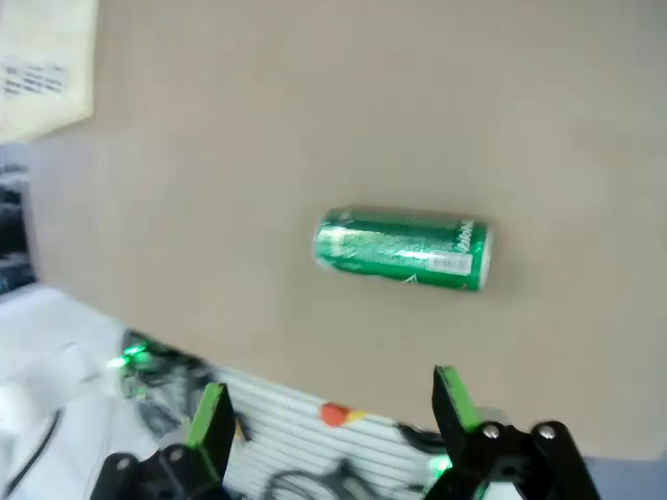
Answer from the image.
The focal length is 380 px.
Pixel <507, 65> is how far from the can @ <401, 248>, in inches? 6.6 inches.
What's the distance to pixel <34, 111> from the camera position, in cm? 38.7 centimetres.
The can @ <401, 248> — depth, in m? 0.270 metres.
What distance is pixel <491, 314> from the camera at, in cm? 30.1 centimetres.
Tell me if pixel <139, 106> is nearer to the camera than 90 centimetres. Yes.
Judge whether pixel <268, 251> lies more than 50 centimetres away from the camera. No.
